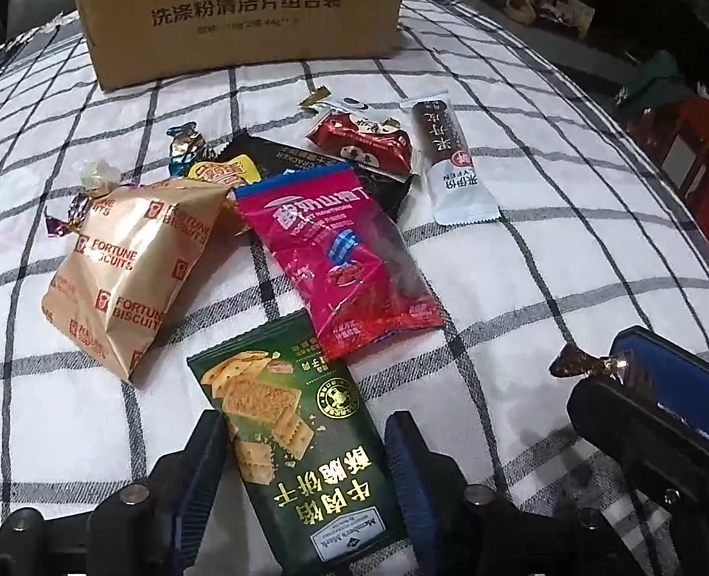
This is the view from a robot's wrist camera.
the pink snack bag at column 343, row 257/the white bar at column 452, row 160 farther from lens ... The white bar
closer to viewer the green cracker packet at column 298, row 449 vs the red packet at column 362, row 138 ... The green cracker packet
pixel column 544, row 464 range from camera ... 12.5 centimetres
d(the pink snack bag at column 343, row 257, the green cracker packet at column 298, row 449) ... 6.5 centimetres
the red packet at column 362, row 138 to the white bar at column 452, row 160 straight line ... 4.6 centimetres
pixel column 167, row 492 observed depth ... 6.6 centimetres
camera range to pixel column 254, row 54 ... 25.4 centimetres
